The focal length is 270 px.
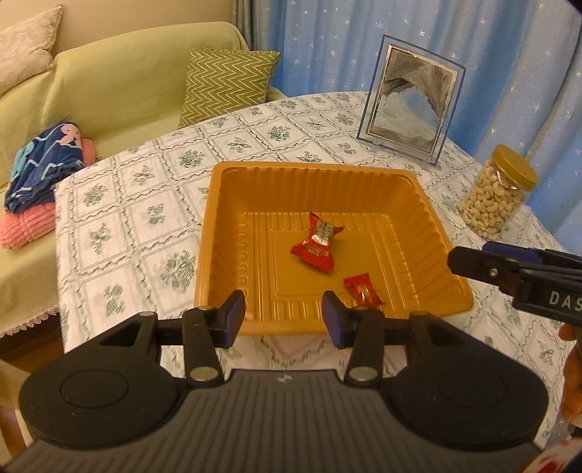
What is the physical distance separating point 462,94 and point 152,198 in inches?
30.83

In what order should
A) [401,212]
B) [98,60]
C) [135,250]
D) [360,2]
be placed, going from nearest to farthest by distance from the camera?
[135,250] < [401,212] < [360,2] < [98,60]

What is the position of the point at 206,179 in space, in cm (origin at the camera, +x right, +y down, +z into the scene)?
(-11.8, -7.6, 39.3)

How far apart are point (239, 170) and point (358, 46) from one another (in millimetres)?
756

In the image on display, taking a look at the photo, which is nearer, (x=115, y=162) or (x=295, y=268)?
(x=295, y=268)

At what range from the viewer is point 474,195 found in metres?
0.371

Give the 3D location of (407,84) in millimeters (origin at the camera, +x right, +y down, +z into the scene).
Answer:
(228, -269, 413)

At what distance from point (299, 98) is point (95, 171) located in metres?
0.485

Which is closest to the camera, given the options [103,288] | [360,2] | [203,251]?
[203,251]

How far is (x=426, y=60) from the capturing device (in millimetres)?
377

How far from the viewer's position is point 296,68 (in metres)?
1.056

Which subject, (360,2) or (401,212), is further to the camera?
(360,2)

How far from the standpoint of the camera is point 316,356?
0.804ft

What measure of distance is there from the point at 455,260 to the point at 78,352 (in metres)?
0.204

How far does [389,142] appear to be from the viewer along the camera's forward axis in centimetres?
47.8

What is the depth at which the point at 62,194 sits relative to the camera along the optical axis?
352mm

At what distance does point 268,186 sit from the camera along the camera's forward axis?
0.338 m

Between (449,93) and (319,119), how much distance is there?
280 mm

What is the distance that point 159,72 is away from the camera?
94.8cm

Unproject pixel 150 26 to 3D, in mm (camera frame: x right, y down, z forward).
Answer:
(-688, -1045, 968)

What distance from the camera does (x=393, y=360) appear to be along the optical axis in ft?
0.798

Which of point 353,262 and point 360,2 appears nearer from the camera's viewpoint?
point 353,262

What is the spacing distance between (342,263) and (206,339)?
0.260 metres
